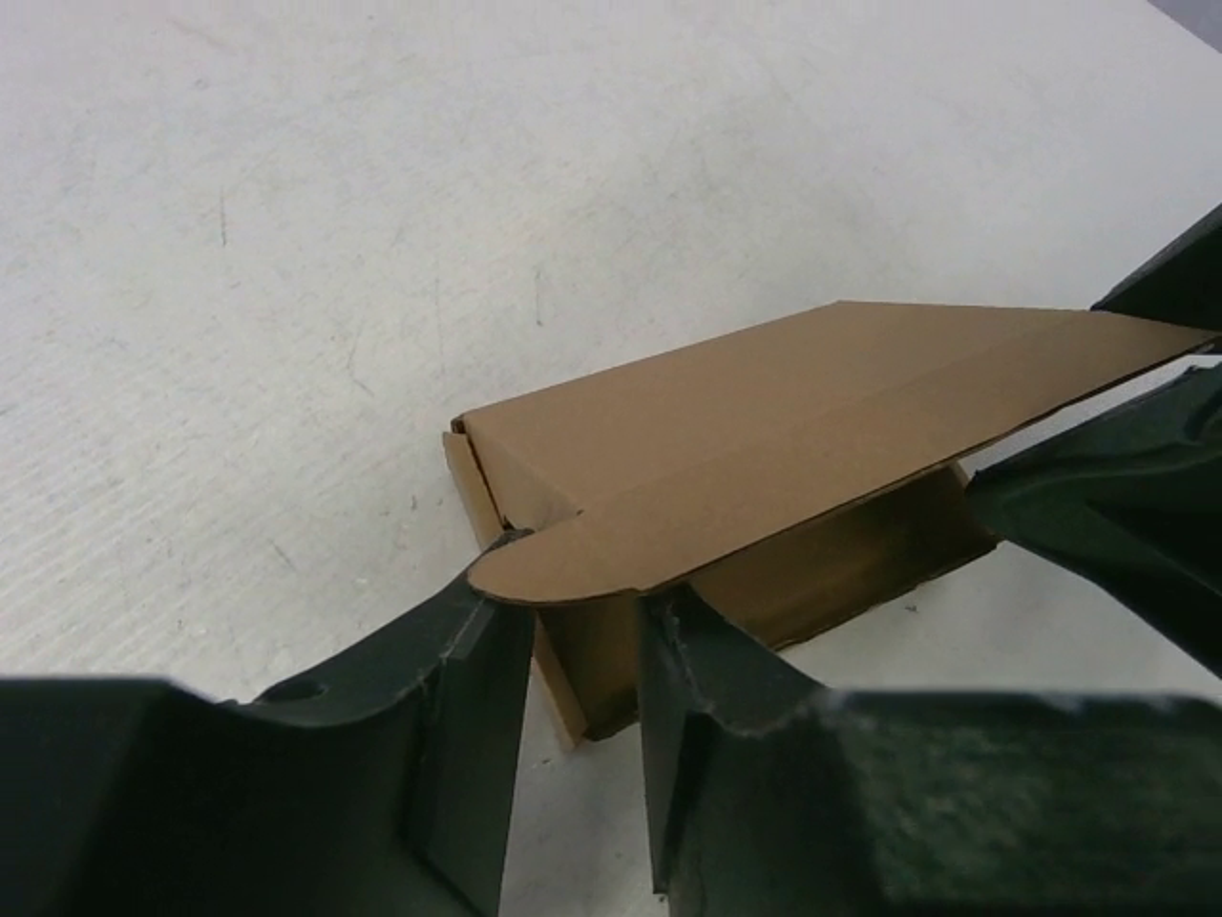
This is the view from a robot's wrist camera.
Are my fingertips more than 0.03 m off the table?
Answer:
yes
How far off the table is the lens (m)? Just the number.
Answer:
0.197
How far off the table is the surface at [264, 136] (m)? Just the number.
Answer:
0.000
